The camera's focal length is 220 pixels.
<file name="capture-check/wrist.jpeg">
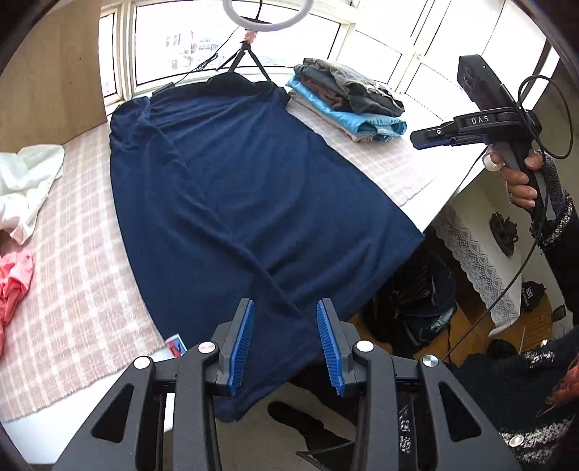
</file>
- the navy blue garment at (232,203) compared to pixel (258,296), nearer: pixel (258,296)
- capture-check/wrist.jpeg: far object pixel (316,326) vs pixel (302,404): pixel (302,404)
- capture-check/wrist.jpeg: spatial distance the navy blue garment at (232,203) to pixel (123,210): 19.3 centimeters
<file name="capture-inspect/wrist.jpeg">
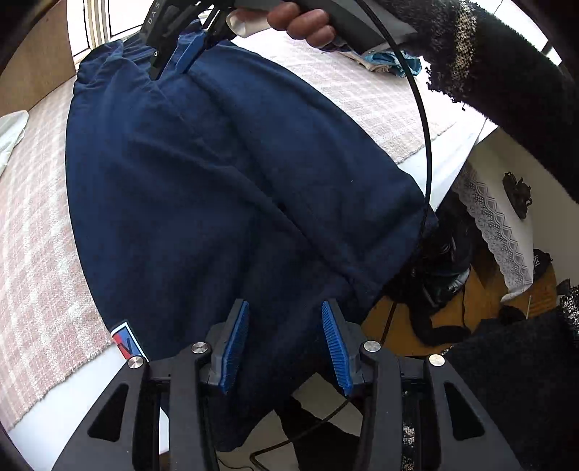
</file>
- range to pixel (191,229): 14.5 centimeters
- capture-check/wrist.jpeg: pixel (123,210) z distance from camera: 29.8 centimeters
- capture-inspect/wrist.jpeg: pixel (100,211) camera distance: 12.9 centimeters
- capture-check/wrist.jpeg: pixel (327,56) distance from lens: 82.1 centimeters
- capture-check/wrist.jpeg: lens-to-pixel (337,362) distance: 7.4 centimeters
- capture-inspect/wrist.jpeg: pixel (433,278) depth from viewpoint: 65.2 centimeters
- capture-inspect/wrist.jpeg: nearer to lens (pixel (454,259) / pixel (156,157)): pixel (156,157)
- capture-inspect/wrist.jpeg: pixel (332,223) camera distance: 16.8 centimeters
